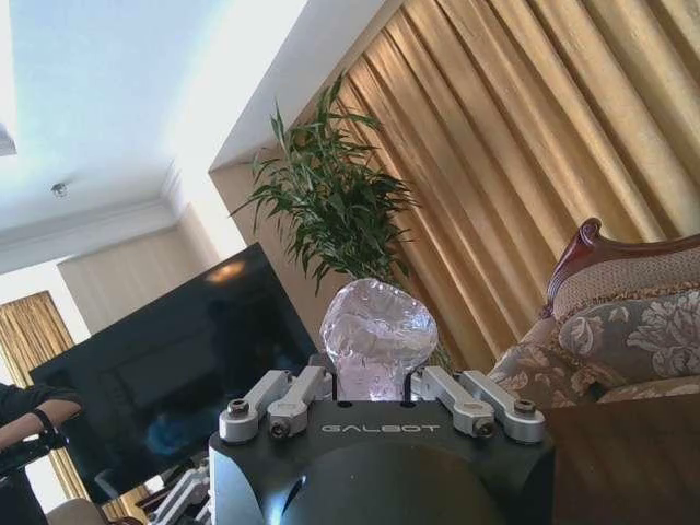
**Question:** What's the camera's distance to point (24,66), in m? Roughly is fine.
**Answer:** 1.6 m

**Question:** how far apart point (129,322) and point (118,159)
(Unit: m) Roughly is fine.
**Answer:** 1.0 m

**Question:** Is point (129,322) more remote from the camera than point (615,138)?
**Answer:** yes

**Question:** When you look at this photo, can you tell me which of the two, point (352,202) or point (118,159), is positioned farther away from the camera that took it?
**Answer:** point (118,159)

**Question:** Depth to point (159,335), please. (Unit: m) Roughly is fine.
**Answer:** 2.5 m

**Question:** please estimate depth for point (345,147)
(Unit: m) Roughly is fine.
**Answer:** 2.4 m

